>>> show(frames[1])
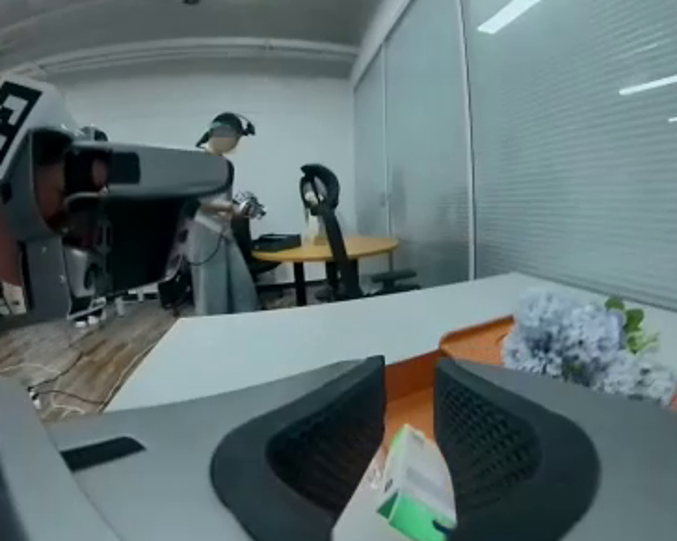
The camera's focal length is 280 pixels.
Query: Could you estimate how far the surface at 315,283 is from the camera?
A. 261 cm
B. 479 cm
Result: B
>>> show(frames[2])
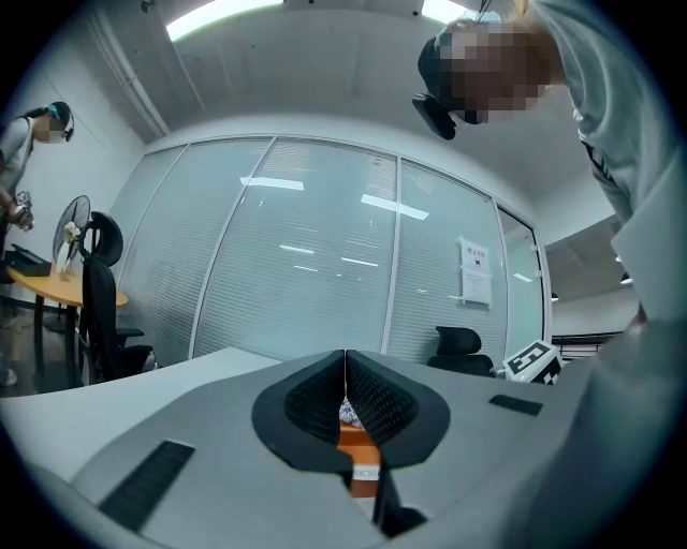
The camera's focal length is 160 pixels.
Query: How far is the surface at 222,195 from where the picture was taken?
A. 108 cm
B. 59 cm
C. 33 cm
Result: A
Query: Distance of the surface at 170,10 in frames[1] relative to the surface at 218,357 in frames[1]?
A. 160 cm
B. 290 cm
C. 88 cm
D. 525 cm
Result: D
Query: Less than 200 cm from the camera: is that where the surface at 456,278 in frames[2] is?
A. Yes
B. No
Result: A
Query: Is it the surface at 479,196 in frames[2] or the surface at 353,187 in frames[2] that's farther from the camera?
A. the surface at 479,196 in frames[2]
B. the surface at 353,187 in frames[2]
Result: A
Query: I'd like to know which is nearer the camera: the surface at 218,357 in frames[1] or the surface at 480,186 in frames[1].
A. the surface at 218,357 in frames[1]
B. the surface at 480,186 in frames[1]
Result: A
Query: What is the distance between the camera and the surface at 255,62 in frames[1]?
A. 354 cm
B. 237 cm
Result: A
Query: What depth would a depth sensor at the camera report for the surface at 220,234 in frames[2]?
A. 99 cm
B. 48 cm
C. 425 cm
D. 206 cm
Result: A
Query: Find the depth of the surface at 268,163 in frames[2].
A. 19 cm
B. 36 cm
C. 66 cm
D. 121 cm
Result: D
